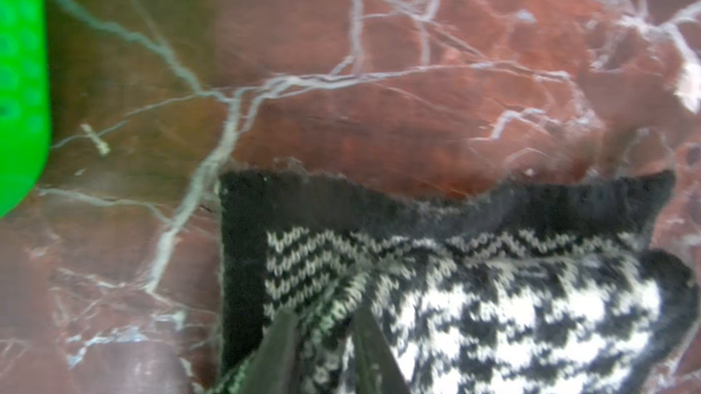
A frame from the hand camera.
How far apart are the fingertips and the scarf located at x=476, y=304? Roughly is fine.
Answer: around 0.07 m
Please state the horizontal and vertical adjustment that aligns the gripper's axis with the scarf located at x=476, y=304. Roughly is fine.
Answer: 0.06 m right and 0.02 m down
